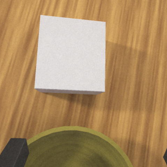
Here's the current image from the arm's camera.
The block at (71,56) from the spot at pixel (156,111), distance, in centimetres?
Roughly 9.8 centimetres.
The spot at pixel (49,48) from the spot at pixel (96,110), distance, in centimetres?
Roughly 6.7 centimetres.
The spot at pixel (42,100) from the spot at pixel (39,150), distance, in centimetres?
Roughly 4.0 centimetres.
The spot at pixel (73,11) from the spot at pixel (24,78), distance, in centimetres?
Roughly 8.1 centimetres.
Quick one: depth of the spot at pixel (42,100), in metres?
The spot at pixel (42,100) sits about 0.132 metres away.
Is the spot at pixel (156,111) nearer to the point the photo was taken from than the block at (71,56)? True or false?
False.
